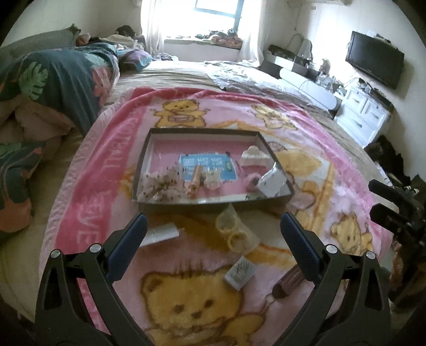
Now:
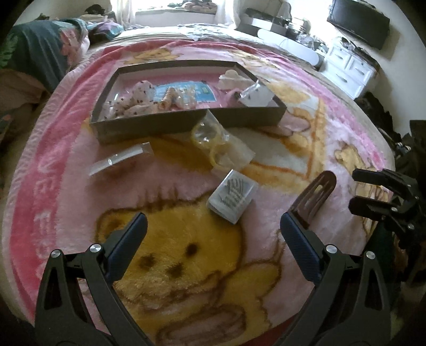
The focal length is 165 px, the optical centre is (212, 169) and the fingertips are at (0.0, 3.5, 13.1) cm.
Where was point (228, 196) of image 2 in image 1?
[236, 275]
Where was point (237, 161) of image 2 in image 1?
[246, 247]
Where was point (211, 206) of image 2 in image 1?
[225, 279]
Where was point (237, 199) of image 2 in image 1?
[242, 276]
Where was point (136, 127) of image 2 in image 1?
[171, 209]
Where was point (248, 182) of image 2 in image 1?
[251, 265]
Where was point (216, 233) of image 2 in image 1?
[226, 294]
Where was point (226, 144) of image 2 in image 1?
[240, 234]
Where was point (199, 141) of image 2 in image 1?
[220, 229]
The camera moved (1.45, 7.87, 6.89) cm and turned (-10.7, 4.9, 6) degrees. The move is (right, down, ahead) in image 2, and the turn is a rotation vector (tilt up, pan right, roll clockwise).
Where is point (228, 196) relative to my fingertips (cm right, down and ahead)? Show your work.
Match in image 1: (236, 275)
Lens distortion: too large to triangulate
Depth by eye: about 14.9 cm
Right of the camera = (x - centre x) * depth / focal length = (228 - 212) * 14.9 / 165 = 1.4 cm
Down from the camera = (y - centre y) * depth / focal length = (196 - 169) * 14.9 / 165 = 2.4 cm
Offset = (right, down, depth) - fingertips = (1.4, 2.4, 14.9) - (0.0, 3.5, 13.1) = (1.4, -1.1, 1.8) cm
Is that point where the fingertips would close? no
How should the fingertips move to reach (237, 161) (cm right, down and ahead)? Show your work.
Match in image 1: (246, 247)
Lens distortion: too large to triangulate
Depth by eye: about 18.3 cm
Right of the camera = (x - centre x) * depth / focal length = (237 - 212) * 18.3 / 165 = 2.8 cm
Down from the camera = (y - centre y) * depth / focal length = (161 - 169) * 18.3 / 165 = -0.9 cm
Offset = (right, down, depth) - fingertips = (2.8, -0.9, 18.3) - (0.0, 3.5, 13.1) = (2.8, -4.4, 5.2) cm
Is that point where the fingertips would close? no
